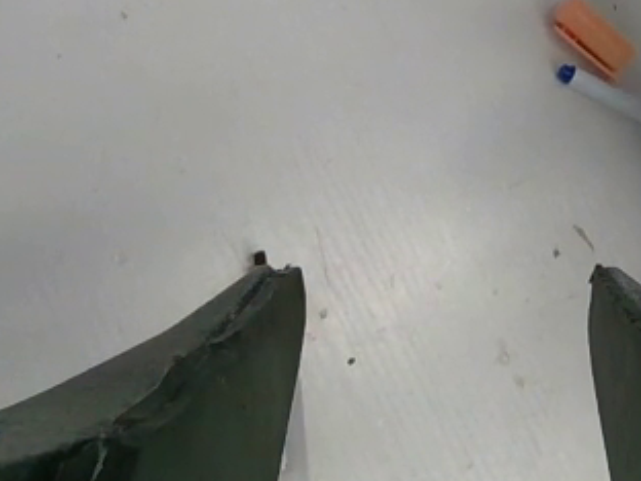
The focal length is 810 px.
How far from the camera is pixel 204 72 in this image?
0.336m

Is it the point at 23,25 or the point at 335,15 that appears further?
the point at 335,15

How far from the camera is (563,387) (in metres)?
0.353

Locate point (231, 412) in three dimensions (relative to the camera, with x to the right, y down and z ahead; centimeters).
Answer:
(-1.1, 2.2, 10.7)

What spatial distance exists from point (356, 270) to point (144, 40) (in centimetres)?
12.7

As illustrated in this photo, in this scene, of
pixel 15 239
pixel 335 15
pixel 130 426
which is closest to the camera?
pixel 130 426

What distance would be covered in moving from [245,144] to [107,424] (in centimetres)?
26.2

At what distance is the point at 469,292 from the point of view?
0.349m

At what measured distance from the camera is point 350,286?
1.114 feet

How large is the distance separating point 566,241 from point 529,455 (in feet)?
0.315

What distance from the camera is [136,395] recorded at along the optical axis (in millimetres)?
91

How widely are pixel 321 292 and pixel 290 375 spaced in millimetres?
190

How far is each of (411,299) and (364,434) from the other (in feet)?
0.192

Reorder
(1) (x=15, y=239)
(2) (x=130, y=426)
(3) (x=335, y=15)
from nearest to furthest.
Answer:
1. (2) (x=130, y=426)
2. (1) (x=15, y=239)
3. (3) (x=335, y=15)

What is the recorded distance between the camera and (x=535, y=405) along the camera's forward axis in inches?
13.75

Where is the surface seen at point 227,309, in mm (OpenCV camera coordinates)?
(-13, 10, 122)

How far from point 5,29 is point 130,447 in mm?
286

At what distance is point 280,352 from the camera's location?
5.33 inches

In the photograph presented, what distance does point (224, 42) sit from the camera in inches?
13.36

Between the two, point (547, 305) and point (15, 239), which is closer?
point (15, 239)

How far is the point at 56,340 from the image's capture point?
317 mm

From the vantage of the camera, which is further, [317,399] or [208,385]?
[317,399]

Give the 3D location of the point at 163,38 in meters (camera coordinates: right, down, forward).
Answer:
(-0.063, -0.082, 0.335)
